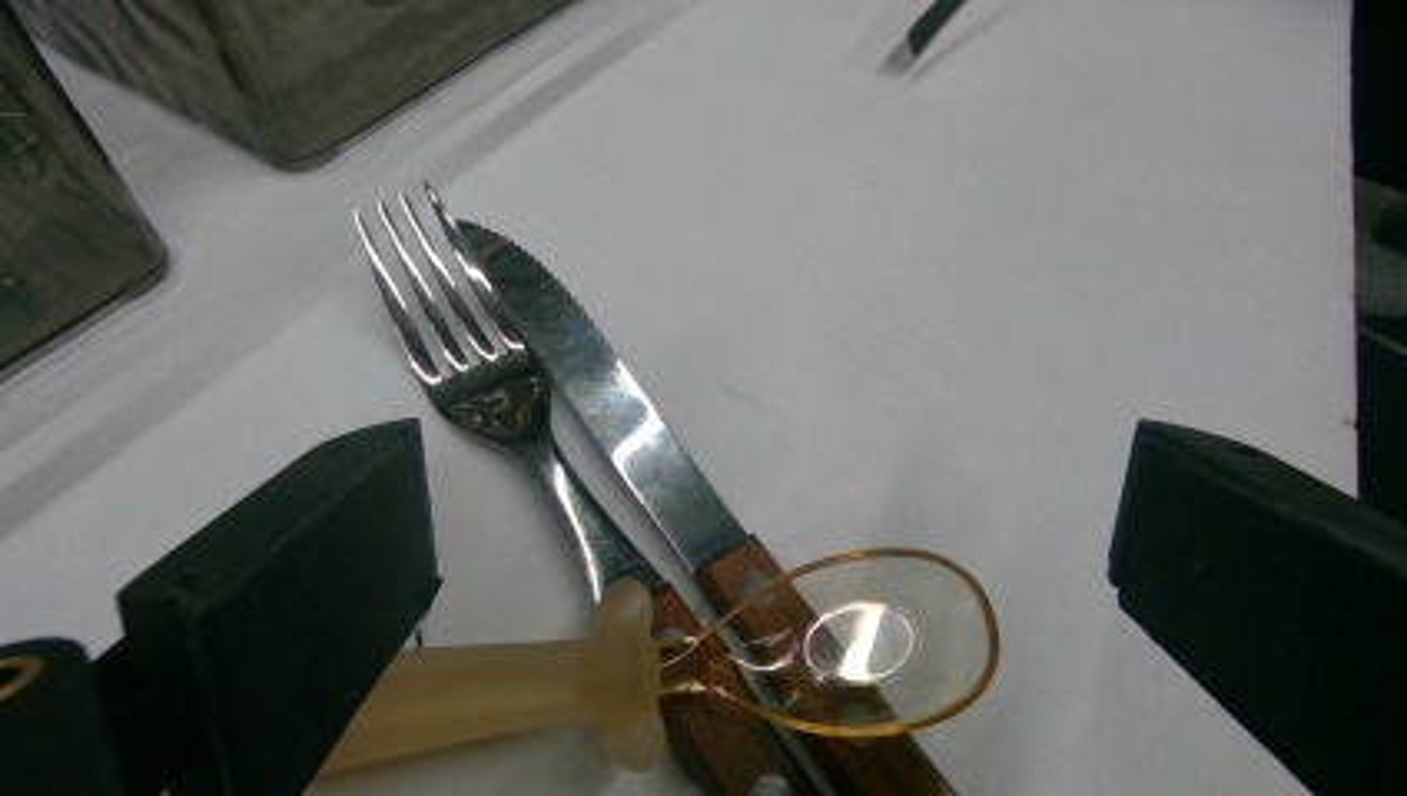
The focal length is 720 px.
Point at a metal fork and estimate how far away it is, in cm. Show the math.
Location: (476, 366)
Edges: (457, 427), (547, 376)
Apparent size = √((547 - 457)² + (427 - 376)²) = 103 px
True size ≈ 2.1 cm
Depth = focal length × true size / apparent size = 720 × 2.1 / 103 = 14.7 cm
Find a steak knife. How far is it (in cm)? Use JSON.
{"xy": [705, 545], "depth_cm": 13.2}
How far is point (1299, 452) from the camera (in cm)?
16.7
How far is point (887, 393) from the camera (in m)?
0.165
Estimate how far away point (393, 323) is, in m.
0.163
